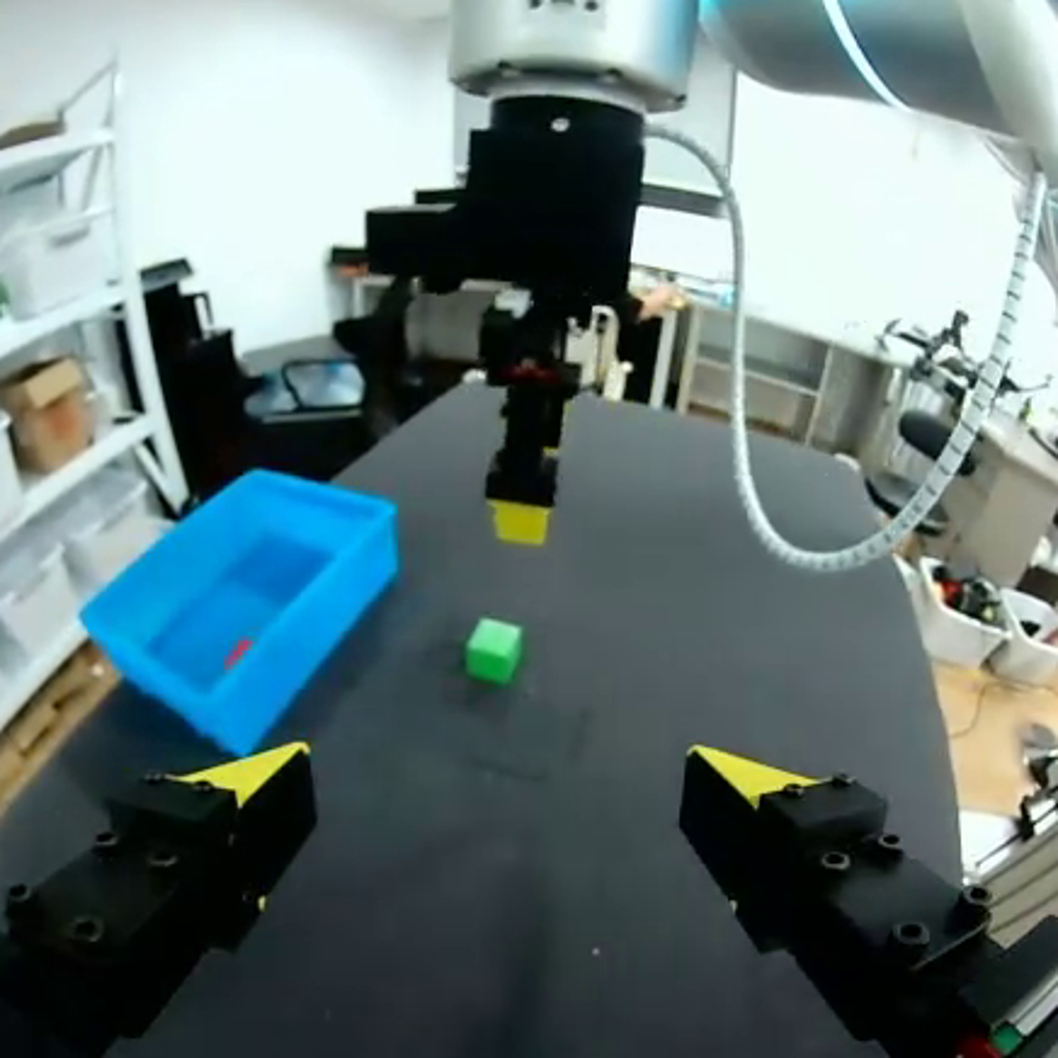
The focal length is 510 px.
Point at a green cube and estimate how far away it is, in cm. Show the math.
Pixel: (493, 651)
Endpoints: (486, 681), (501, 622)
Span in pixels = sqrt((501 - 486)**2 + (681 - 622)**2) = 61 px
Actual span ~ 4.3 cm
Distance = focal length * actual span / span in pixels = 510 * 4.3 / 61 = 36.0 cm
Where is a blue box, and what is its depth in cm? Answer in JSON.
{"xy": [229, 612], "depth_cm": 39.8}
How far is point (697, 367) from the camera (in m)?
2.66
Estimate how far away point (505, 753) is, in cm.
31.5
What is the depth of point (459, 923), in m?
0.23
